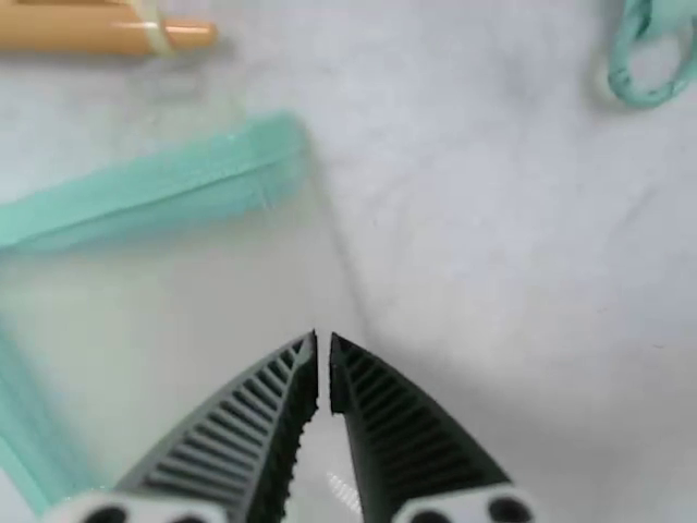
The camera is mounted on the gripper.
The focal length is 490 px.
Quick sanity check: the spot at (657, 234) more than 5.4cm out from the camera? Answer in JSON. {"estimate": true}
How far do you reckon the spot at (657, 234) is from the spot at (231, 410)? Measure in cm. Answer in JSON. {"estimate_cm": 10.4}
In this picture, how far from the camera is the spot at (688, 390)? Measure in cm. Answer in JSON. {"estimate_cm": 13.1}
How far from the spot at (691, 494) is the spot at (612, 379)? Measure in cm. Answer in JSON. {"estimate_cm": 5.0}
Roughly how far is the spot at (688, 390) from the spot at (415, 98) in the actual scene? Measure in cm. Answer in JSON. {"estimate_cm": 10.6}
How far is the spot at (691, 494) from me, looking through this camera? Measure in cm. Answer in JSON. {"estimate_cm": 14.4}
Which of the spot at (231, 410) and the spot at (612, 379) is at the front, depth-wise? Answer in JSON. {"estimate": "spot at (231, 410)"}
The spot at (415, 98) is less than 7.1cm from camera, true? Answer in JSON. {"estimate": false}
